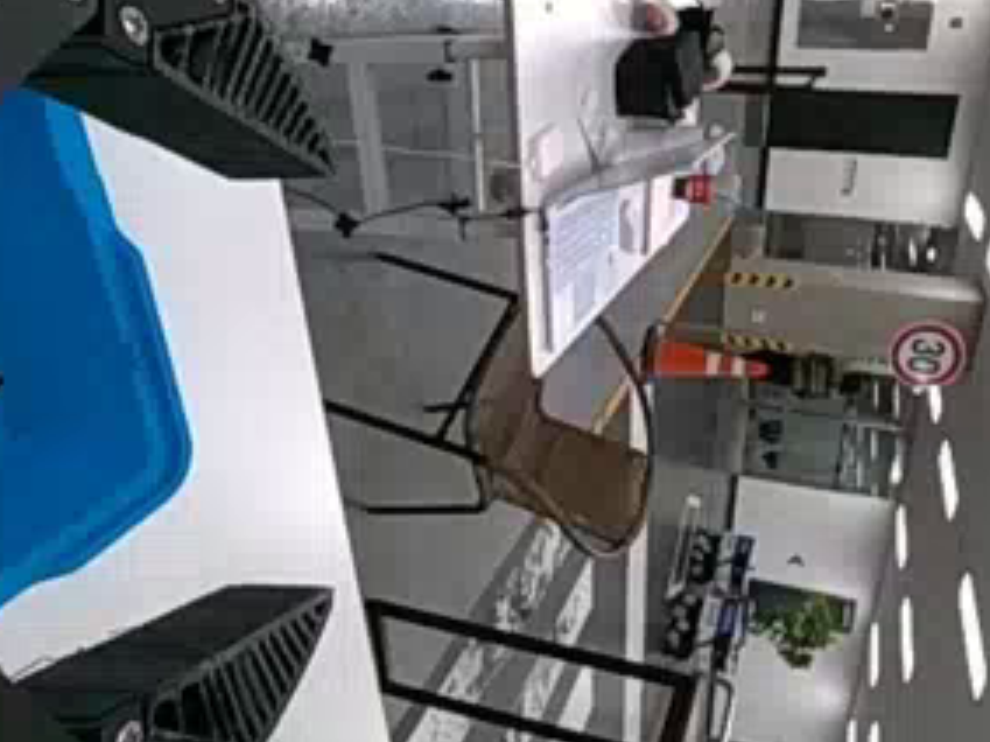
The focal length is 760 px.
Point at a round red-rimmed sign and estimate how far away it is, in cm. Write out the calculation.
Location: (928, 351)
Edge pixels: (890, 355), (967, 355)
Span in the image = 967 - 890 = 77 px
Physical span ≈ 45.8 cm
Distance = focal length · physical span / span in the image = 760 · 45.8 / 77 = 452.1 cm
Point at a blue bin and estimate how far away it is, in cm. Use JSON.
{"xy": [82, 446], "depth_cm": 35.6}
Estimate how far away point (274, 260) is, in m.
0.52
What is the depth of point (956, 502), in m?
7.25
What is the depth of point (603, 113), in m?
1.34
